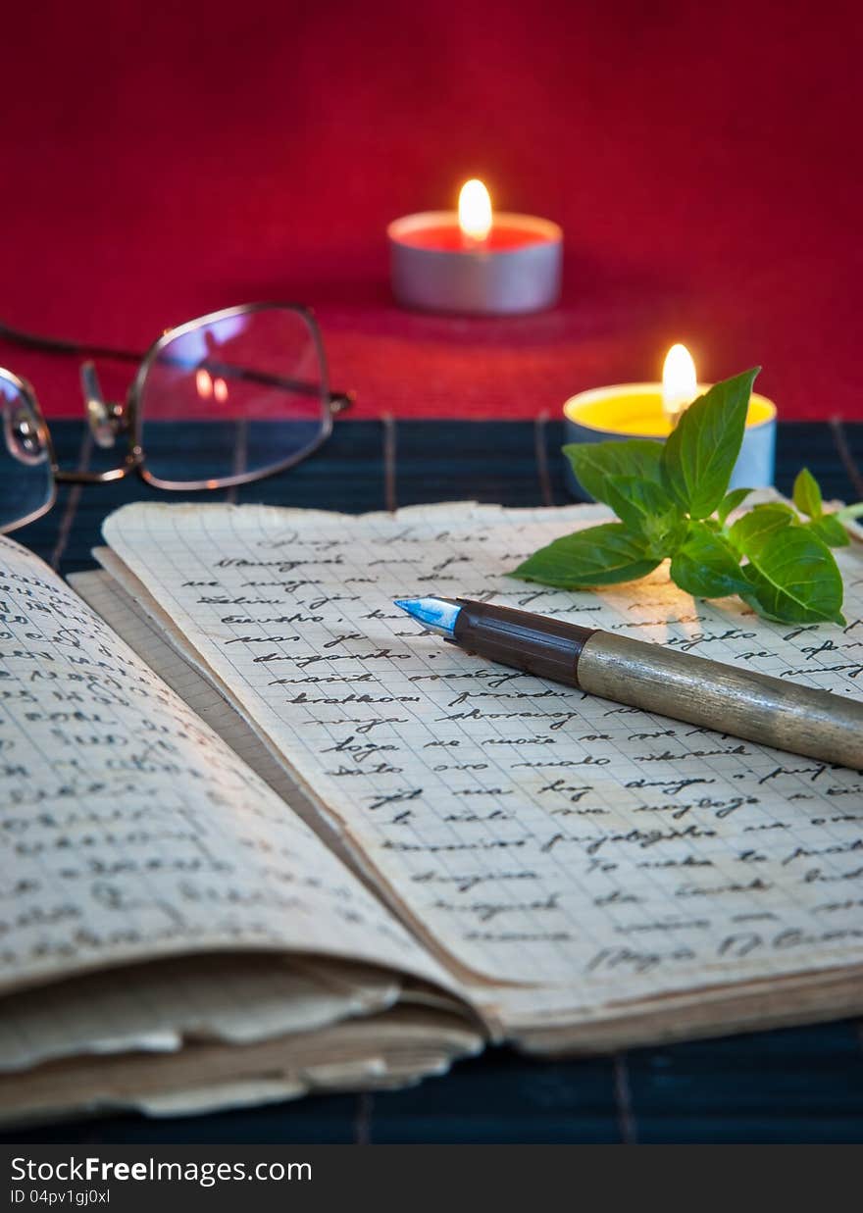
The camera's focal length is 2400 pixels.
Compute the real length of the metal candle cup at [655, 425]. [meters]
Roughly 0.039 meters.

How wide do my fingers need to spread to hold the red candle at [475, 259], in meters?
The red candle at [475, 259]: about 0.040 meters.

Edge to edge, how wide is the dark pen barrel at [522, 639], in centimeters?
0.9 centimeters wide.

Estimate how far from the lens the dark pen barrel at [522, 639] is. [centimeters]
Roughly 35.5 centimeters from the viewpoint.

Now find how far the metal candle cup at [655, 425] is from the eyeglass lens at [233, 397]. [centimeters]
Close to 8.8 centimeters.

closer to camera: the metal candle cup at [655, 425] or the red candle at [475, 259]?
That's the metal candle cup.

